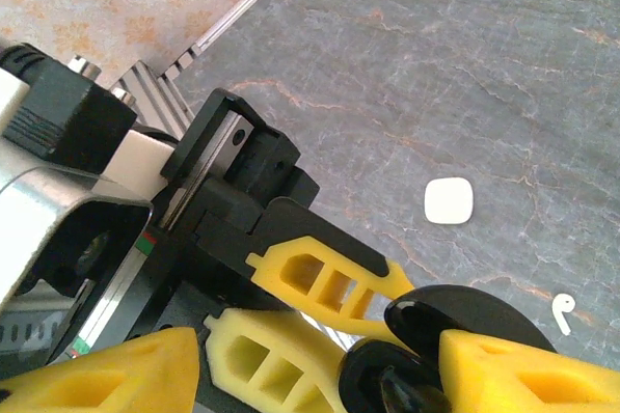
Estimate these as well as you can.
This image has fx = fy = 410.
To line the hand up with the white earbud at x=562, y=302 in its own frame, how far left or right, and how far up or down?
right by 0.207 meters, then down by 0.161 meters
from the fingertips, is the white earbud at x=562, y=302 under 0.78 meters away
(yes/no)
yes
